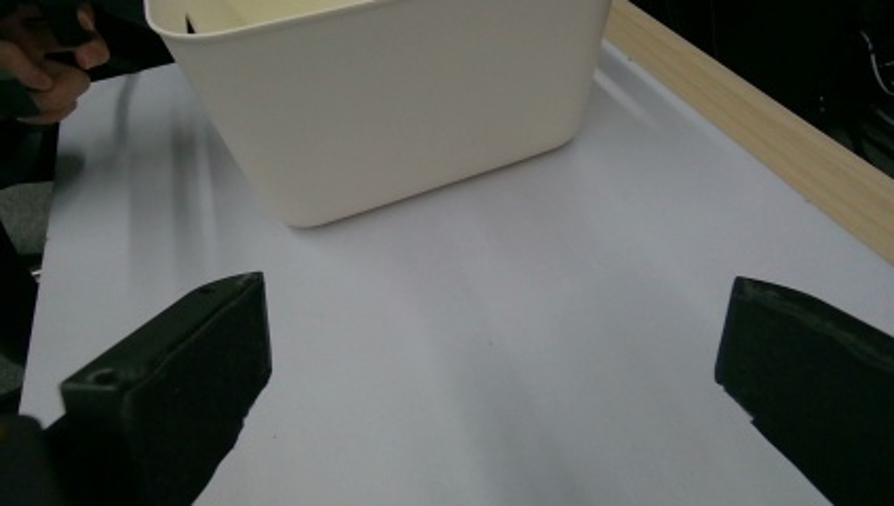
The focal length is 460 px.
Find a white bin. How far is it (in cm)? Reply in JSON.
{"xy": [374, 100], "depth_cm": 25.1}
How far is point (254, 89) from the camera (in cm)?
22.3
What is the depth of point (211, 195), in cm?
35.2
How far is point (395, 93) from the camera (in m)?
0.253
